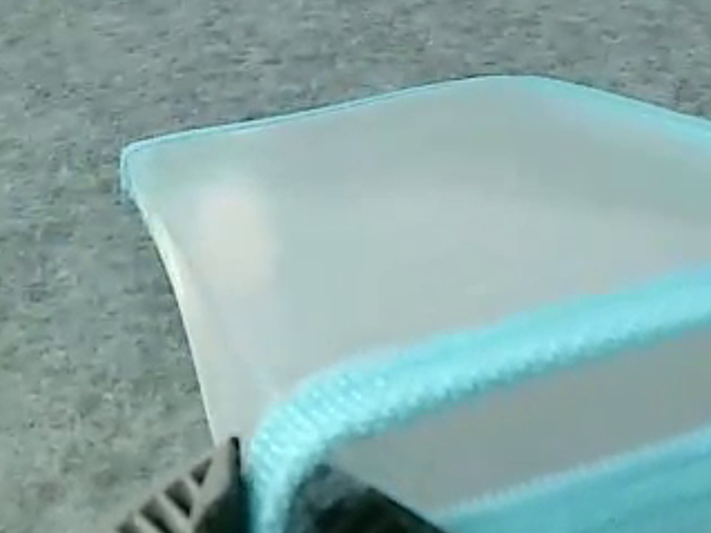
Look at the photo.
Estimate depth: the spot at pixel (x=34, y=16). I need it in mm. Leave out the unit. 379
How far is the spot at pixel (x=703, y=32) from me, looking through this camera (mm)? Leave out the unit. 320
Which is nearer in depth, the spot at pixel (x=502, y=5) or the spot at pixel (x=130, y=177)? spot at pixel (x=130, y=177)
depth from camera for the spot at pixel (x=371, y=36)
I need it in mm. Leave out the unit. 347
